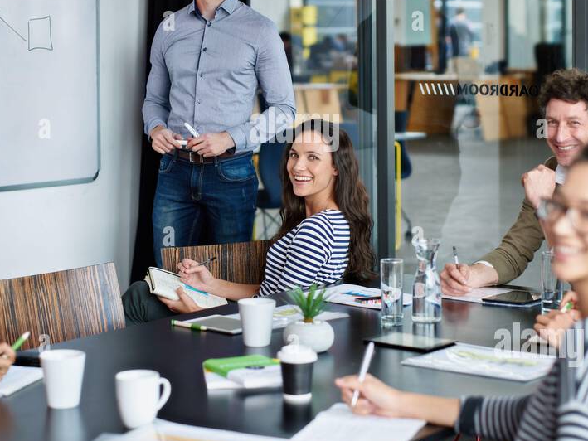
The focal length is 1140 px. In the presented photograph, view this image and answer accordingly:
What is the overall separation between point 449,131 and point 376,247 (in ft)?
3.13

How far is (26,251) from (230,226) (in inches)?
34.3

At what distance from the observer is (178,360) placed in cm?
248

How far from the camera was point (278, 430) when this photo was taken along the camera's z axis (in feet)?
6.56

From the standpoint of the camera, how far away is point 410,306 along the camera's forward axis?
10.0 feet

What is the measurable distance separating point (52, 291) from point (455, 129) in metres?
3.05

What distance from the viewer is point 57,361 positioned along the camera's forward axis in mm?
2086

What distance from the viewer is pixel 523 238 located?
3510 mm

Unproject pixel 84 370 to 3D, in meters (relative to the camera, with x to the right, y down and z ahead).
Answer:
(-0.43, 0.31, 2.37)

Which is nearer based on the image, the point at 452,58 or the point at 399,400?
the point at 399,400

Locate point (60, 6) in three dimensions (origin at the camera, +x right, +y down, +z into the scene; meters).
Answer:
(-0.98, -0.90, 4.73)

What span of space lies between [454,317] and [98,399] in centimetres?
110

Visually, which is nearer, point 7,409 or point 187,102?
point 7,409

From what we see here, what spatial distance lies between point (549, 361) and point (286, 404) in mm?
630

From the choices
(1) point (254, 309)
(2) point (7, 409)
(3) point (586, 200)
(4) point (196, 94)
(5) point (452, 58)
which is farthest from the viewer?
(5) point (452, 58)

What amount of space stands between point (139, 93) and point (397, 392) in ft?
11.0

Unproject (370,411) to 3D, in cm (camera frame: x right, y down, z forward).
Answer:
(14, 34, 207)

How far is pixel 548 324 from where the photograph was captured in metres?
2.63

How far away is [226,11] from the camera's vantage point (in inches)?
182

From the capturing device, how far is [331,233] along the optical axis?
11.3ft

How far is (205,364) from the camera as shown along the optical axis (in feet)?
7.64

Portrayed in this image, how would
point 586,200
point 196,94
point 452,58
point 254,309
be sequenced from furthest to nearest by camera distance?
point 452,58 > point 196,94 > point 254,309 > point 586,200

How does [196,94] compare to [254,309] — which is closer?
[254,309]
